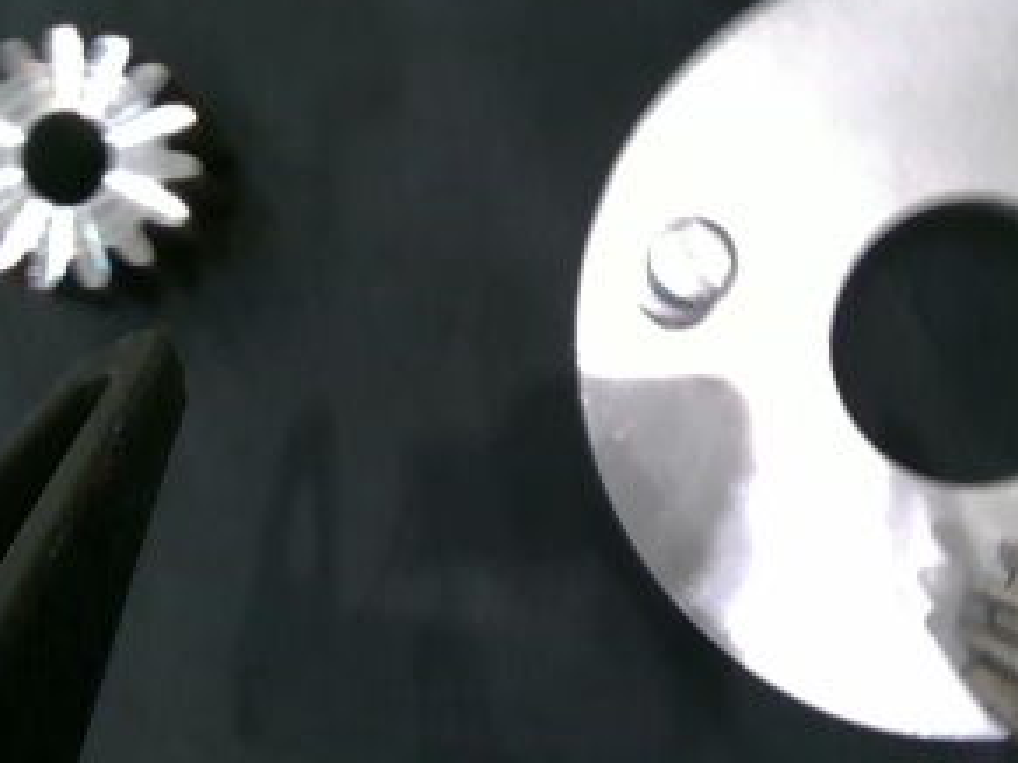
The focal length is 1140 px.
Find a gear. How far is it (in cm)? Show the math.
Pixel: (71, 169)
Edge pixels: (68, 26), (68, 274)
Apparent size = 274 - 26 = 248 px
True size ~ 4.0 cm
Distance from the camera = focal length * true size / apparent size = 1140 * 4.0 / 248 = 18.4 cm
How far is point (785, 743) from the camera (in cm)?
20.4
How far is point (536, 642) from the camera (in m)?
0.204
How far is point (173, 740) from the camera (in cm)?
20.4
